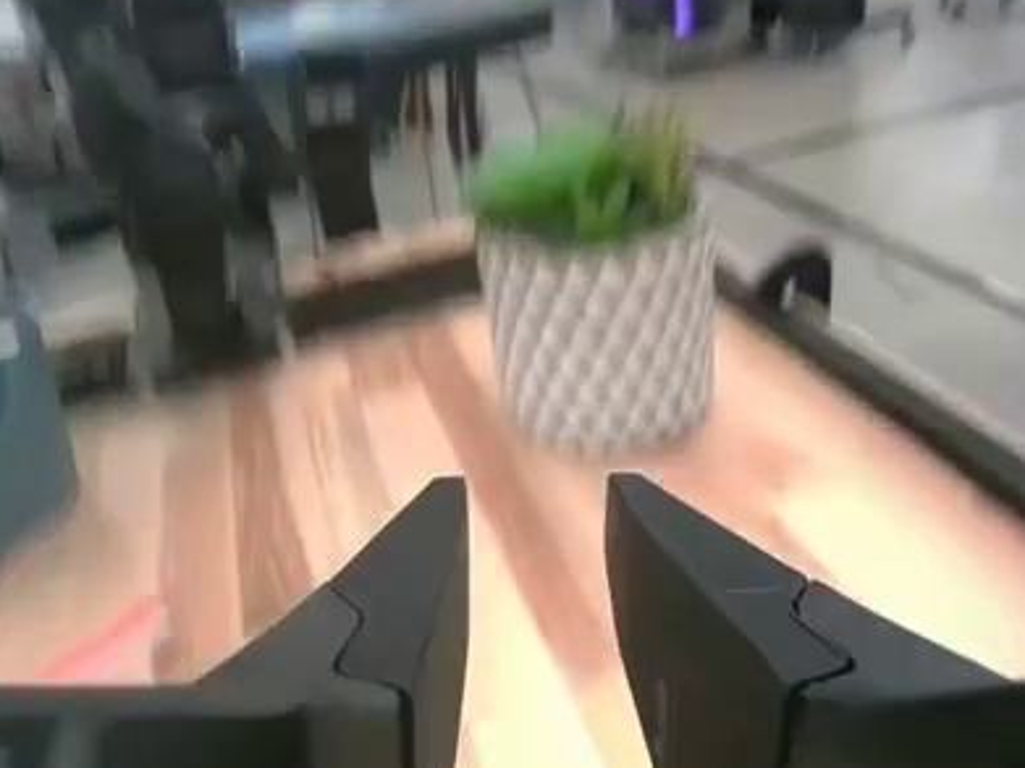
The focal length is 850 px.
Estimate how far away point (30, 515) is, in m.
0.504
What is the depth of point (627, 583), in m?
0.094
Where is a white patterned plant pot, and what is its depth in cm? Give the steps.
Pixel: (601, 326)
Edges: (495, 345), (712, 329)
Apparent size = √((712 − 495)² + (345 − 329)²) = 218 px
True size ≈ 12.2 cm
Depth = focal length × true size ÷ apparent size = 850 × 12.2 ÷ 218 = 47.6 cm
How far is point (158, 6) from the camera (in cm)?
39.8
